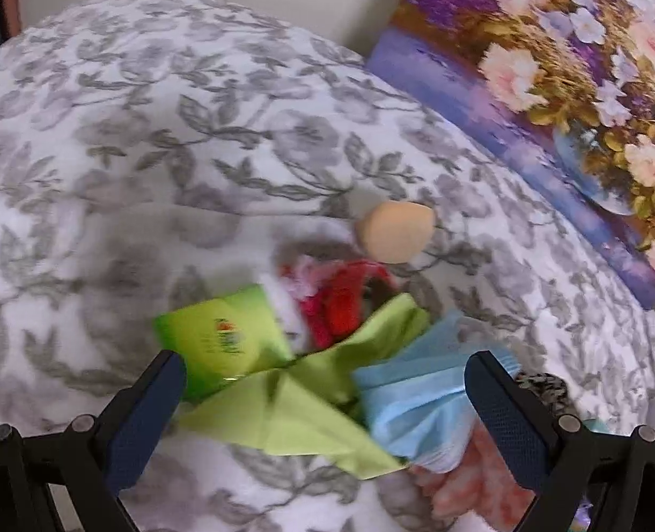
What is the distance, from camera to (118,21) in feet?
0.913

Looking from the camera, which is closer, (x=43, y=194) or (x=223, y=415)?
(x=223, y=415)

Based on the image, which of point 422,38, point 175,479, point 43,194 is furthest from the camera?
point 422,38

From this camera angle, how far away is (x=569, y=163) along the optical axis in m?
0.301

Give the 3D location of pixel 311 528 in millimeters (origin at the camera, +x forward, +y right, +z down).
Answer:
(145, -8, 151)

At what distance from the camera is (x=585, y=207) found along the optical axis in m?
0.323

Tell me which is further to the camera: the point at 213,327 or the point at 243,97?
the point at 243,97

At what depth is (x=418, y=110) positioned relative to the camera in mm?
332

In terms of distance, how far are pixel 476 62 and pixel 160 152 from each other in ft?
1.073

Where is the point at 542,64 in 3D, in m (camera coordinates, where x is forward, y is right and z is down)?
(0.245, 0.230, -0.213)

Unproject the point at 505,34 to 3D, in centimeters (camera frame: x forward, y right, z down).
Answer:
(24.5, 18.8, -24.1)

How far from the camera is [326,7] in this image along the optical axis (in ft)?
1.124

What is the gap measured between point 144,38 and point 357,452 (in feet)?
1.460

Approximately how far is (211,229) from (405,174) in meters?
0.174

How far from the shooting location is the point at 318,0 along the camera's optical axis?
1.108 ft

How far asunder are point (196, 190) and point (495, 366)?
0.674 feet

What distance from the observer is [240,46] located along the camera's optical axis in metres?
0.301

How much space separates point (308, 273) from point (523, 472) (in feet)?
0.488

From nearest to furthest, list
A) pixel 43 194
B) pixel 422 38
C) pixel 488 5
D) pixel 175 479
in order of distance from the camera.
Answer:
pixel 175 479, pixel 43 194, pixel 488 5, pixel 422 38

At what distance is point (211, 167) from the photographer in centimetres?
22.4

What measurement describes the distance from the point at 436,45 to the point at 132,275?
0.362 meters

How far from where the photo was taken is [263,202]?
0.736ft
